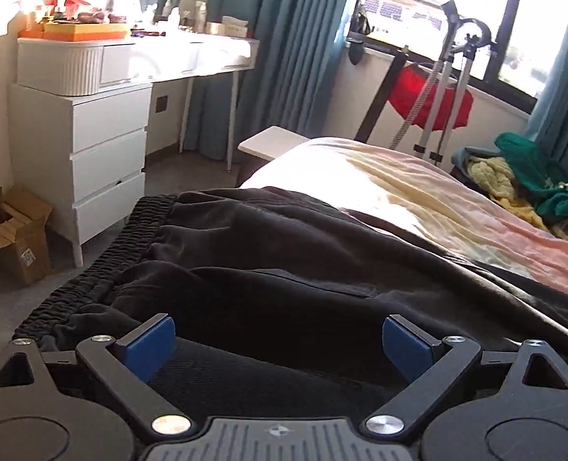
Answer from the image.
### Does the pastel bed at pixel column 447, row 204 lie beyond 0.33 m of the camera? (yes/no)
yes

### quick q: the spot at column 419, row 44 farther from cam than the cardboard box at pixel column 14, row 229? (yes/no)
yes

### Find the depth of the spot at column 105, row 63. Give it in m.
approximately 0.89 m

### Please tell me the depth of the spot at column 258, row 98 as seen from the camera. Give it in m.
approximately 1.88 m

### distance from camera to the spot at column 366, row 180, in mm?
approximately 663 mm

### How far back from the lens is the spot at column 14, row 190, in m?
approximately 1.08 m

